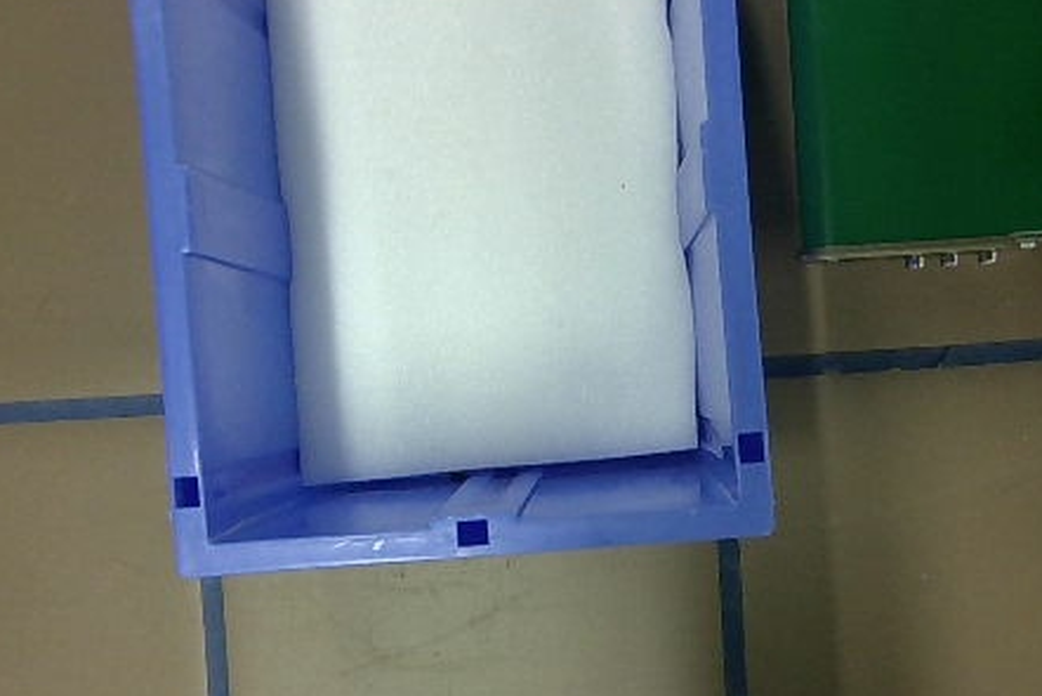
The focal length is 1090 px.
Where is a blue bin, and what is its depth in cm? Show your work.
Position in the image: (246, 515)
Edge pixels: (150, 200), (742, 157)
Size in pixels = √((742 - 150)² + (200 - 157)²) = 594 px
Actual size ≈ 19.6 cm
Depth = focal length × actual size / size in pixels = 1090 × 19.6 / 594 = 36.0 cm
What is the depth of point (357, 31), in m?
0.46
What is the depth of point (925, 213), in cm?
42.2
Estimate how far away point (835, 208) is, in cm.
42.3
